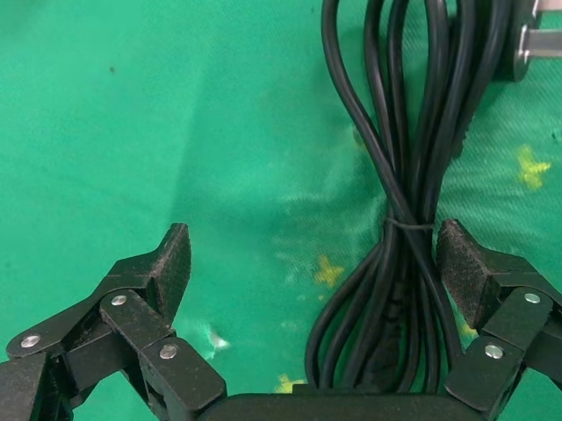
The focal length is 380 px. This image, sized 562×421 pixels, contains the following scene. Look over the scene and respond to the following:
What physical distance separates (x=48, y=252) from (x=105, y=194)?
5.2 centimetres

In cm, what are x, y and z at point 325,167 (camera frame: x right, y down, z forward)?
(1.9, -1.9, 16.5)

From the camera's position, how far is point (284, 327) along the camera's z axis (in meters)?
0.179

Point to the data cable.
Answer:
(403,175)

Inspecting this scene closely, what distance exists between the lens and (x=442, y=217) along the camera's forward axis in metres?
0.155

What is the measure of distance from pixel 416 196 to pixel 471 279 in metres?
0.037

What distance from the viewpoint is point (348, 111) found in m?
0.147

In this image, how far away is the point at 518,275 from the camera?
11.3cm

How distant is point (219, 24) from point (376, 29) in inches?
2.81

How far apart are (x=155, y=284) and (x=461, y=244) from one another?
104 mm

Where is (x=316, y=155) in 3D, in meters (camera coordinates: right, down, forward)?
(0.016, -0.024, 0.166)

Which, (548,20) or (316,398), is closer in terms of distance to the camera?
(316,398)

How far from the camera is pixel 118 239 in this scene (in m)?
0.198

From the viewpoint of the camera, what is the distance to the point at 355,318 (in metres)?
0.160

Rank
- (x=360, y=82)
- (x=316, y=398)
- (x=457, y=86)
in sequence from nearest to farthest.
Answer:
1. (x=316, y=398)
2. (x=457, y=86)
3. (x=360, y=82)

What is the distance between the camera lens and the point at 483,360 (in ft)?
0.264

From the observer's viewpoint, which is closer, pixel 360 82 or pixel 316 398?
pixel 316 398

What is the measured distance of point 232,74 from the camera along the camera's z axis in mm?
174
